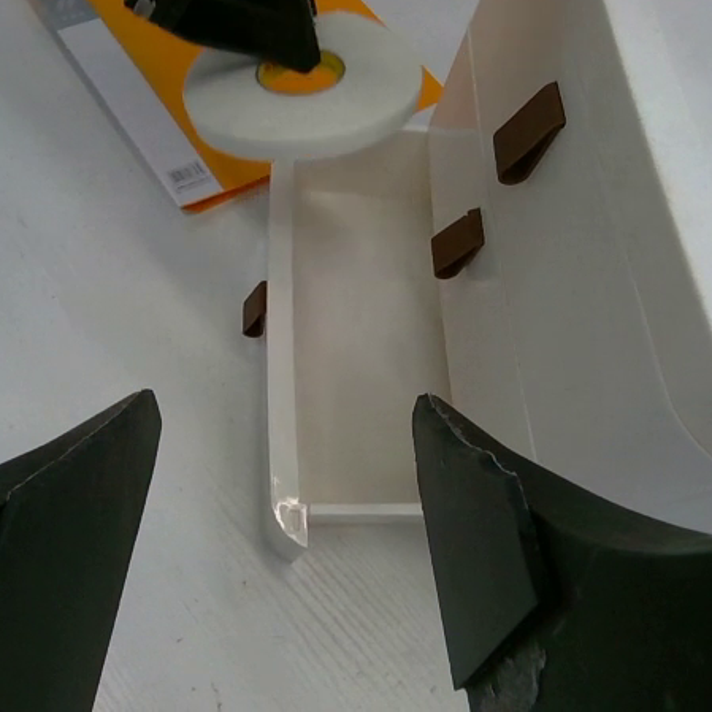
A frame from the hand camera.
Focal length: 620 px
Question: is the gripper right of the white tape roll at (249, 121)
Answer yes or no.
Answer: yes

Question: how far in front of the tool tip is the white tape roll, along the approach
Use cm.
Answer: 16.3 cm

